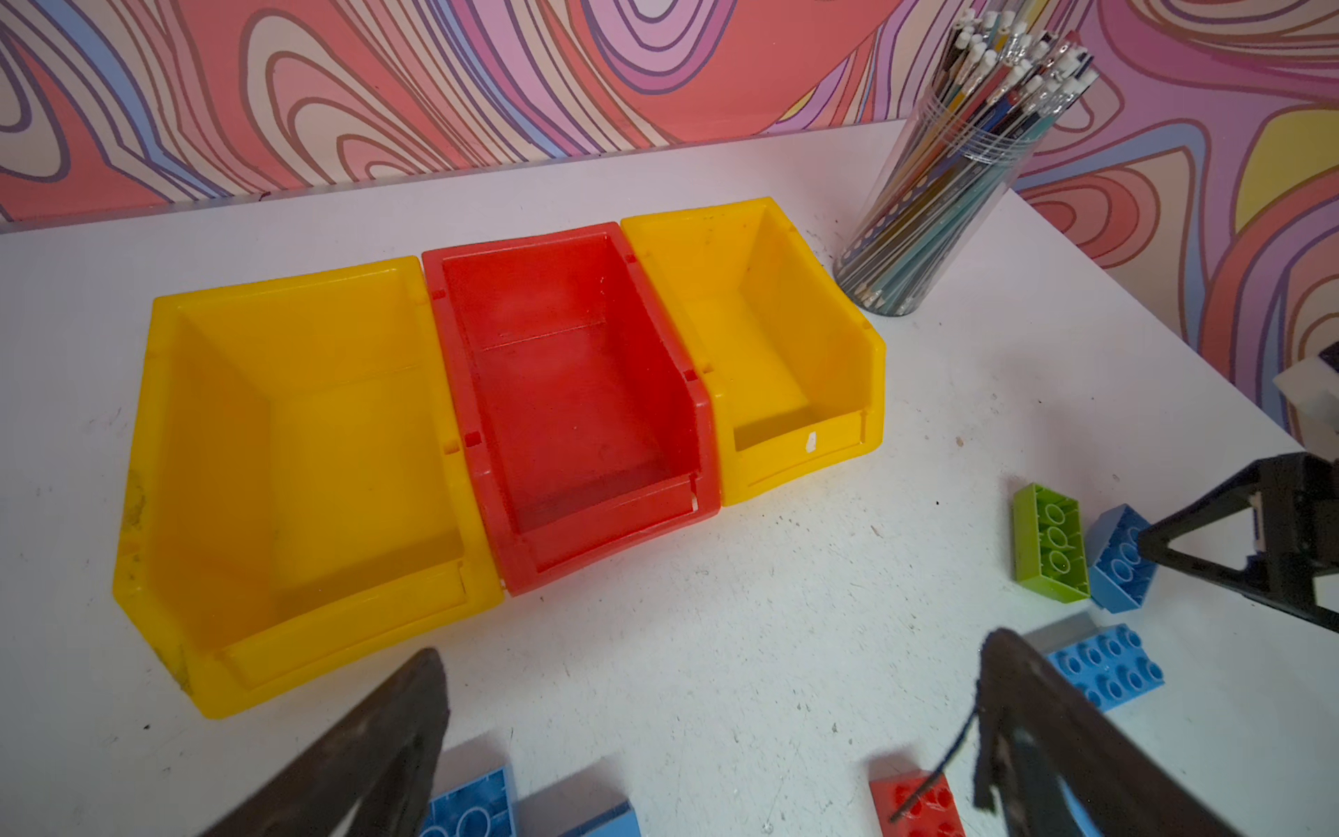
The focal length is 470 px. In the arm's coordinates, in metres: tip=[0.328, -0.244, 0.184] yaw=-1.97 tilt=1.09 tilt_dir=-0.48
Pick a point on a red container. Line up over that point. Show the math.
Red container: at (583, 408)
Spot straight below the gripper: (614, 732)
Error right in the picture ≈ -0.033 m
Error up in the picture ≈ 0.174 m
Picture right, in the arm's axes = (cos(yaw), sin(yaw)) = (cos(-1.97), sin(-1.97)) = (-0.389, -0.921)
Picture up, in the arm's axes = (-sin(yaw), cos(yaw)) = (0.921, -0.389)
Move = error right * picture right + error up * picture up = -0.033 * (-0.389, -0.921) + 0.174 * (0.921, -0.389) = (0.173, -0.037) m
Target = tip + move = (0.328, -0.244) + (0.173, -0.037) = (0.501, -0.281) m
Length of the move = sqrt(0.173^2 + (-0.037)^2) = 0.177 m
Lined up before moving (within 0.02 m)? 0.177 >= 0.02, so no
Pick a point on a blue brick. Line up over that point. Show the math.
Blue brick: at (1109, 667)
Spot straight below the gripper: (614, 732)
Error right in the picture ≈ 0.279 m
Error up in the picture ≈ 0.028 m
Picture right, in the arm's axes = (cos(yaw), sin(yaw)) = (cos(-1.97), sin(-1.97)) = (-0.389, -0.921)
Picture up, in the arm's axes = (-sin(yaw), cos(yaw)) = (0.921, -0.389)
Move = error right * picture right + error up * picture up = 0.279 * (-0.389, -0.921) + 0.028 * (0.921, -0.389) = (-0.083, -0.268) m
Target = tip + move = (0.328, -0.244) + (-0.083, -0.268) = (0.245, -0.512) m
Length of the move = sqrt((-0.083)^2 + (-0.268)^2) = 0.281 m
Lined up before moving (within 0.02 m)? 0.281 >= 0.02, so no
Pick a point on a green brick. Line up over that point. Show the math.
Green brick: at (1048, 556)
Spot straight below the gripper: (614, 732)
Error right in the picture ≈ 0.266 m
Error up in the picture ≈ 0.086 m
Picture right, in the arm's axes = (cos(yaw), sin(yaw)) = (cos(-1.97), sin(-1.97)) = (-0.389, -0.921)
Picture up, in the arm's axes = (-sin(yaw), cos(yaw)) = (0.921, -0.389)
Move = error right * picture right + error up * picture up = 0.266 * (-0.389, -0.921) + 0.086 * (0.921, -0.389) = (-0.024, -0.278) m
Target = tip + move = (0.328, -0.244) + (-0.024, -0.278) = (0.304, -0.522) m
Length of the move = sqrt((-0.024)^2 + (-0.278)^2) = 0.279 m
Lined up before moving (within 0.02 m)? 0.279 >= 0.02, so no
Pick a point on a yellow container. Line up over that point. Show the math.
Yellow container: at (304, 545)
Spot straight below the gripper: (614, 732)
Error right in the picture ≈ -0.172 m
Error up in the picture ≈ 0.079 m
Picture right, in the arm's axes = (cos(yaw), sin(yaw)) = (cos(-1.97), sin(-1.97)) = (-0.389, -0.921)
Picture up, in the arm's axes = (-sin(yaw), cos(yaw)) = (0.921, -0.389)
Move = error right * picture right + error up * picture up = -0.172 * (-0.389, -0.921) + 0.079 * (0.921, -0.389) = (0.140, 0.128) m
Target = tip + move = (0.328, -0.244) + (0.140, 0.128) = (0.468, -0.116) m
Length of the move = sqrt(0.140^2 + 0.128^2) = 0.190 m
Lined up before moving (within 0.02 m)? 0.190 >= 0.02, so no
